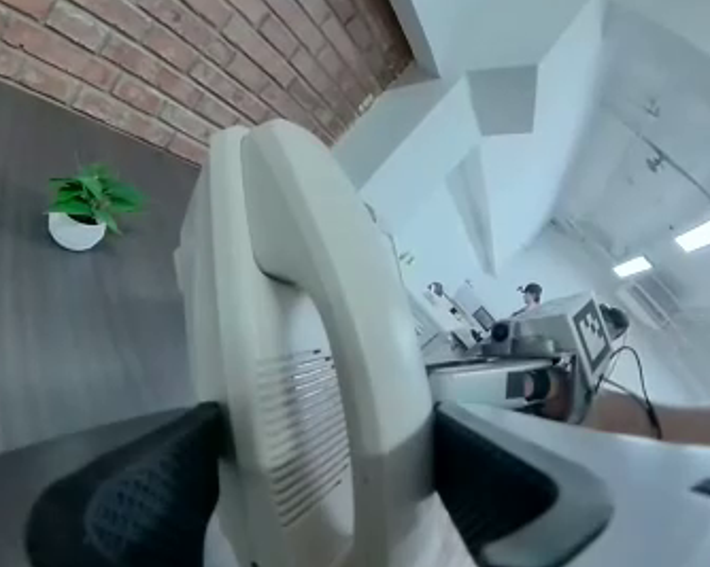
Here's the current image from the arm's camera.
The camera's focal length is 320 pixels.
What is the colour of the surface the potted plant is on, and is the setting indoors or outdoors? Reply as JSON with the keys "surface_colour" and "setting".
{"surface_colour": "dark grey", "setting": "indoors"}
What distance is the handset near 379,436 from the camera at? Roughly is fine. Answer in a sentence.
The depth of the handset near 379,436 is 9 centimeters.
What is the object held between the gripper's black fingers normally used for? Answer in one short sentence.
It is normally used for making and receiving phone calls.
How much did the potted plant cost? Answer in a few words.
Can't tell from the photo.
